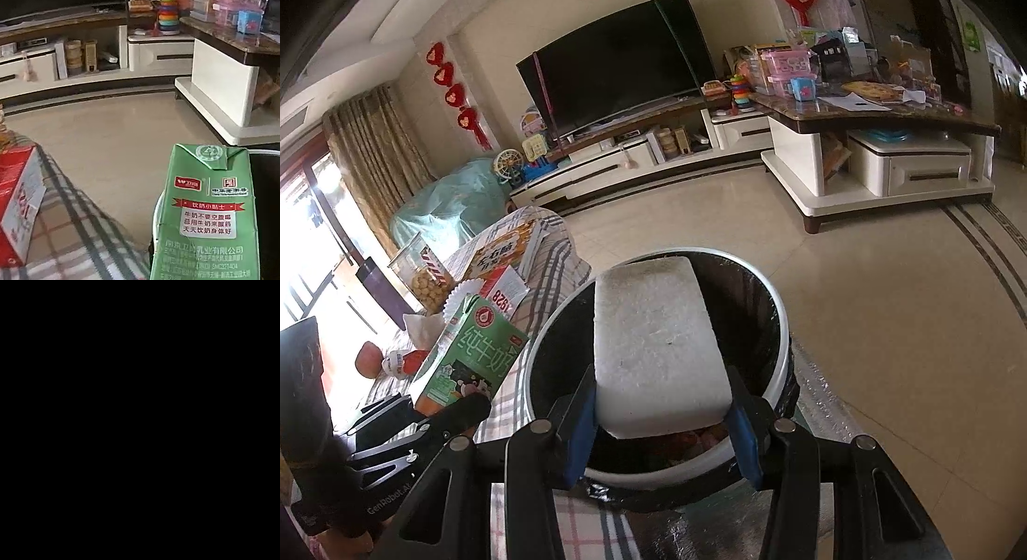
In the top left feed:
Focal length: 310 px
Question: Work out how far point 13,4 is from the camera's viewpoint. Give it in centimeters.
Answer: Roughly 161.8 cm.

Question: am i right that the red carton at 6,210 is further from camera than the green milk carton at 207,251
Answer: Yes.

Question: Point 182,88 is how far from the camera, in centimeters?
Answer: Roughly 155.2 cm.

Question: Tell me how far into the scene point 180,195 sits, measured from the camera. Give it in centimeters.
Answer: Roughly 10.8 cm.

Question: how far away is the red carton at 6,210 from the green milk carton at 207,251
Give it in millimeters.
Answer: Roughly 149 mm.

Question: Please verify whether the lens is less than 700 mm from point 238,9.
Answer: No.

